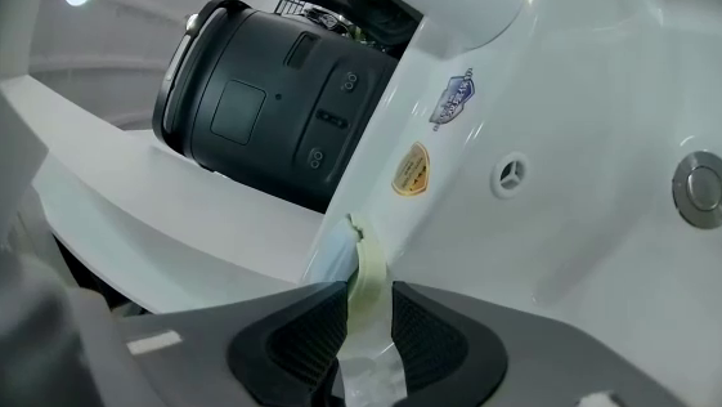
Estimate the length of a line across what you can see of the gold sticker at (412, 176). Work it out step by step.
Physical size ≈ 3.5 cm
Edge pixels: (403, 196), (426, 149)
Size in pixels = √((426 - 403)² + (196 - 149)²) = 52 px
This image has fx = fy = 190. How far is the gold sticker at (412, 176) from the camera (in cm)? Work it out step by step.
Depth = focal length × physical size / size in pixels = 190 × 3.5 / 52 = 12.8 cm
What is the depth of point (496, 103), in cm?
8.5
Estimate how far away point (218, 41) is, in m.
0.377
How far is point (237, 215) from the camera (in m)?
0.348
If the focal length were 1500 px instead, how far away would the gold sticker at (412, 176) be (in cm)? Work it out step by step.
Depth = focal length × physical size / size in pixels = 1500 × 3.5 / 52 = 101.0 cm
